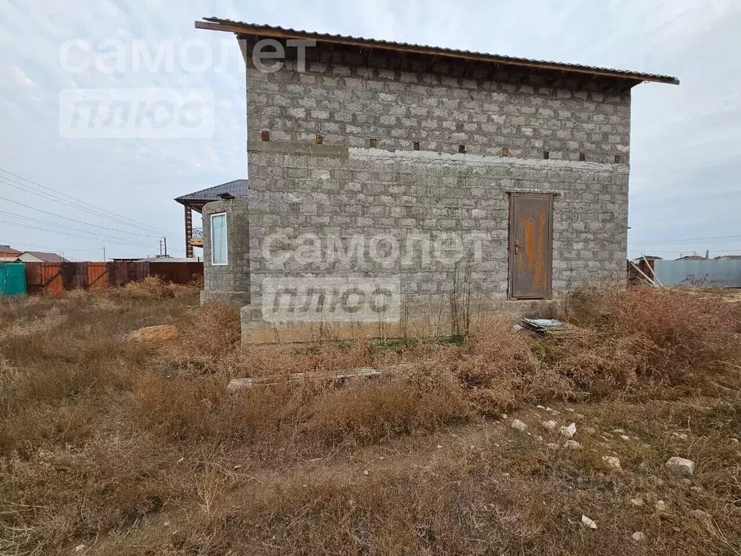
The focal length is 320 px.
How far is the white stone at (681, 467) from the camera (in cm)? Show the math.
Endpoints: (666, 461), (694, 469)
True size ≈ 21.7 cm
Size in the image = √((694 - 666)² + (469 - 461)²) = 29 px
Distance from the camera = focal length · true size / size in the image = 320 · 21.7 / 29 = 239.4 cm
